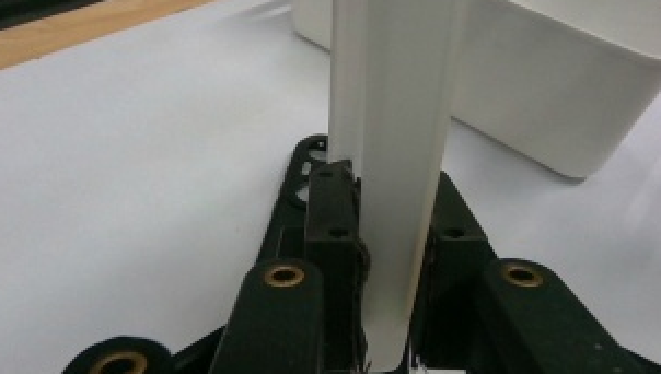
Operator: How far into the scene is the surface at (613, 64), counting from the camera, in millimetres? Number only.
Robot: 248
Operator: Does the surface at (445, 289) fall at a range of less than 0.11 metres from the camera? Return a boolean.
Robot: true
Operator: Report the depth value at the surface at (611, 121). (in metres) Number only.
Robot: 0.268
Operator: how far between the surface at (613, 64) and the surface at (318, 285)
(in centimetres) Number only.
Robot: 24.6
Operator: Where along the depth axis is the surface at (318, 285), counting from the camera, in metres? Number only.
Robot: 0.071
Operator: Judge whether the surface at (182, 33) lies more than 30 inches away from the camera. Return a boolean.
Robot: false
